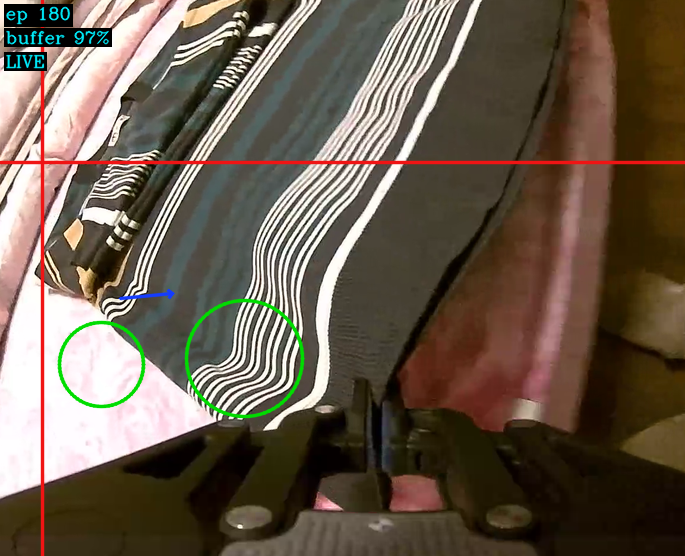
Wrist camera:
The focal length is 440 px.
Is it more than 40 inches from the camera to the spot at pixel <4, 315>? No
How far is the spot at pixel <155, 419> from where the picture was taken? 13.9 inches
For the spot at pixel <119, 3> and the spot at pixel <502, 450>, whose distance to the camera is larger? The spot at pixel <119, 3>
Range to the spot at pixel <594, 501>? 2.2 inches
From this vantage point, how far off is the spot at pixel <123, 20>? 24.7 inches
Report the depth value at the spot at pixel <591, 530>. 2.0 inches
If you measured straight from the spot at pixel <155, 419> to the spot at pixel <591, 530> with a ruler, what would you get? 14.7 inches
